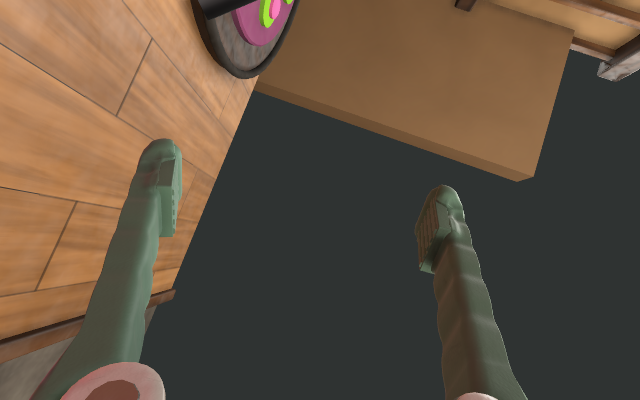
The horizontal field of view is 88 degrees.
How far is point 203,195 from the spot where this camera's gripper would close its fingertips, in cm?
78.6

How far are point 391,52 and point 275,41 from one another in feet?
2.444

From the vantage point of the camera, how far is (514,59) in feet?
4.905

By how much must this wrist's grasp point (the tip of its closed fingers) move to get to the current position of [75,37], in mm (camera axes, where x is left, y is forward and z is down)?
(268, 199, -177)

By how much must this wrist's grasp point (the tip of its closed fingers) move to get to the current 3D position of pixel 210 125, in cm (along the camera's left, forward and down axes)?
(25.2, 61.5, -17.1)

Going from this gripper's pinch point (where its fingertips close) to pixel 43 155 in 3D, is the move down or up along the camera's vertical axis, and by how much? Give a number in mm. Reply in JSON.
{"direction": "up", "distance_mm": 46}

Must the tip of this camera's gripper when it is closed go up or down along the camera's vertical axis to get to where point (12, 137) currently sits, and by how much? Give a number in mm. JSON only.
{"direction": "up", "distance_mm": 59}

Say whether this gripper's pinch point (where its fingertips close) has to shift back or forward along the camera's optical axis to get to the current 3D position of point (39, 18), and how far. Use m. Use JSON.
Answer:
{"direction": "forward", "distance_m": 0.155}

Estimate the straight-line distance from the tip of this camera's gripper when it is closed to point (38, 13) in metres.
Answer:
0.357

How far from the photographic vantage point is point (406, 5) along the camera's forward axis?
1.527 meters

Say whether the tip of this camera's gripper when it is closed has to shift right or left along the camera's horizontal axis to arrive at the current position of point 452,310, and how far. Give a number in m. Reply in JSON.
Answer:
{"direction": "right", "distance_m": 0.052}

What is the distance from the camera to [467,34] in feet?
4.954

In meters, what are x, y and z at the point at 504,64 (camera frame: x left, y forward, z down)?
(-0.823, 1.492, -0.605)

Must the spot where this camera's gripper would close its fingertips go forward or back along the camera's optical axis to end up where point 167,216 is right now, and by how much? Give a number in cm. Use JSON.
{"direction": "back", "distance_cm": 4.0}

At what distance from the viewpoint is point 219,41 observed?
0.612 metres

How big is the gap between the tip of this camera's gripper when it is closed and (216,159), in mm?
780

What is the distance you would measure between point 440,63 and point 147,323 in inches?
115.06

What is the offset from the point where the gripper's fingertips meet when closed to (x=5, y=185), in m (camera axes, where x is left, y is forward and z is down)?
(0.329, 0.180, -0.010)

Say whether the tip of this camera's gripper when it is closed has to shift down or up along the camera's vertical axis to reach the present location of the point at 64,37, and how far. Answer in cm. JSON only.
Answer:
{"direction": "up", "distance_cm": 17.1}

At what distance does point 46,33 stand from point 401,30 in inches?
57.60
